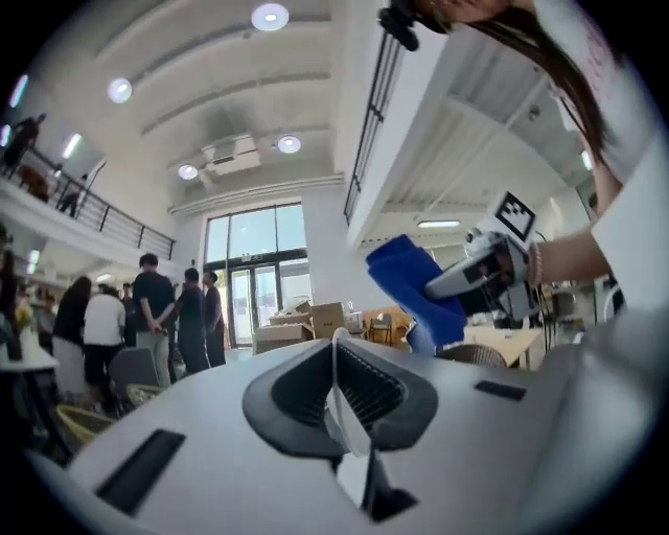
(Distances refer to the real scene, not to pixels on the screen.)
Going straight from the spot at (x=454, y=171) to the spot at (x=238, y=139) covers 4.76 m.
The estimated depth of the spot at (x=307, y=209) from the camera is 4.80 m.
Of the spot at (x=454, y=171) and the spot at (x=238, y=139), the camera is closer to the spot at (x=454, y=171).
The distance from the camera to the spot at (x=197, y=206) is 4.23 m.
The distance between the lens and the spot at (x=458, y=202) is 2.79 m.
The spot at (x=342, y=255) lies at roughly 4.49 m from the camera.
